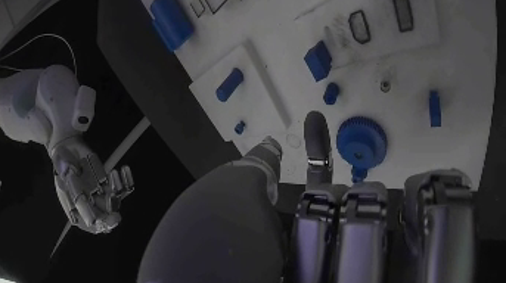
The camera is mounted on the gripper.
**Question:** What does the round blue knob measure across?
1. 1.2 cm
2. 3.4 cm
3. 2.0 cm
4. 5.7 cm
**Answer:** 4

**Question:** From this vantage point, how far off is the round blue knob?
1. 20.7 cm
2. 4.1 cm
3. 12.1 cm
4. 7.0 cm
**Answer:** 1

